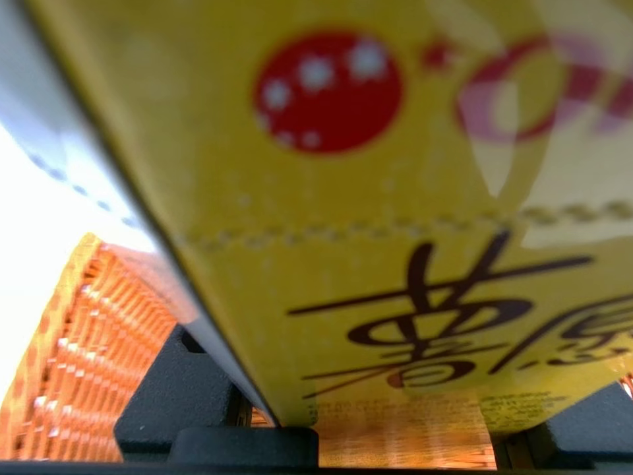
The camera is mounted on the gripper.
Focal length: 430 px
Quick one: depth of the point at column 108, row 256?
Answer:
Looks like 22.8 cm.
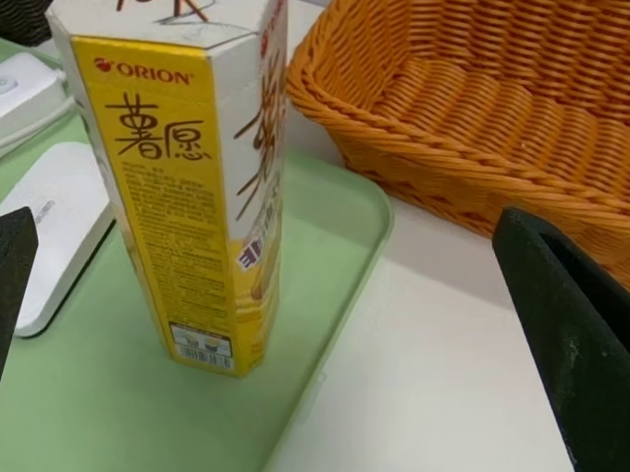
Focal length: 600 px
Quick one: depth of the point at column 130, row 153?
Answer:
Looks like 17.9 cm.
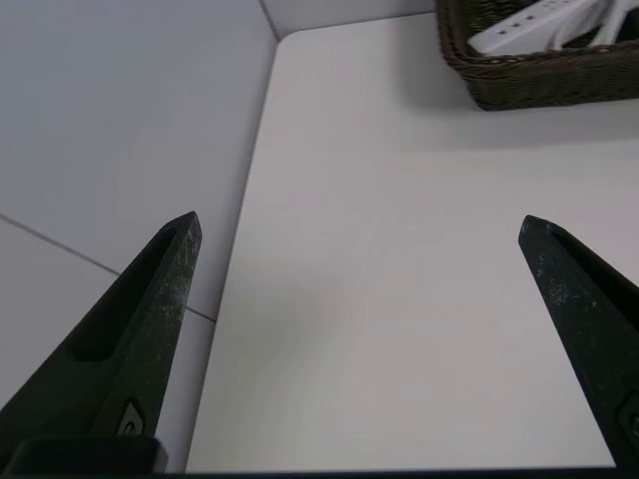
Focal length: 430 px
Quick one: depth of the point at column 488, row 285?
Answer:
Looks like 37.9 cm.
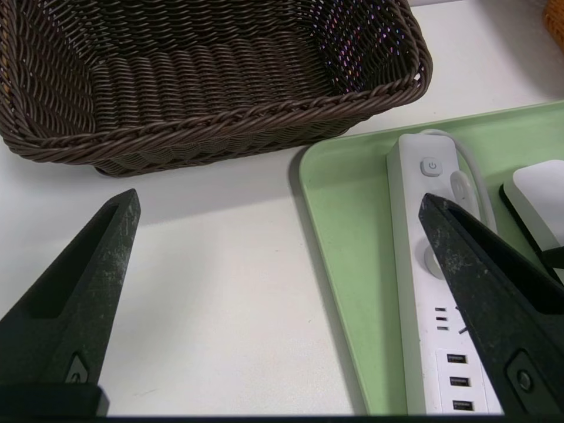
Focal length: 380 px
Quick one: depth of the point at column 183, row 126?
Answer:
Looks like 24.0 cm.
